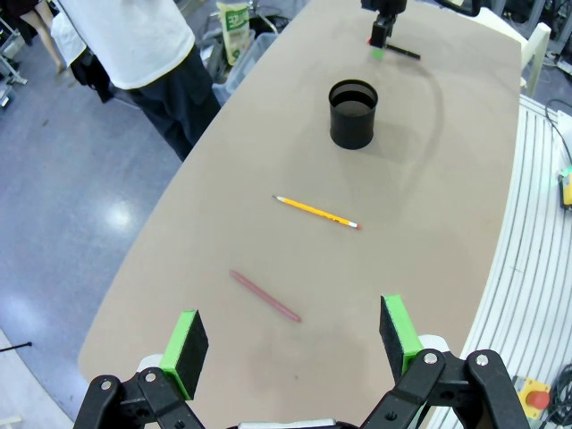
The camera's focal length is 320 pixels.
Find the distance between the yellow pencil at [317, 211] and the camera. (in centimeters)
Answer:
From the viewpoint of this photo, the yellow pencil at [317, 211] is 54.4 centimeters away.
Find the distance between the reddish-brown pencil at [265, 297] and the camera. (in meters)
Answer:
The reddish-brown pencil at [265, 297] is at a depth of 0.507 meters.
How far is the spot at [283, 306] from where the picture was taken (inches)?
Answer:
Seen from the camera, the spot at [283, 306] lies at a depth of 19.7 inches.
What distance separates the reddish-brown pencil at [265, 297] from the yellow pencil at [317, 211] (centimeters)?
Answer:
The Euclidean distance from the reddish-brown pencil at [265, 297] to the yellow pencil at [317, 211] measures 16.6 centimeters.
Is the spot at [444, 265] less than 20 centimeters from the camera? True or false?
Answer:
false
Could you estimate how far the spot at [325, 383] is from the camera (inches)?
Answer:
Relative to the camera, the spot at [325, 383] sits at a depth of 17.7 inches.
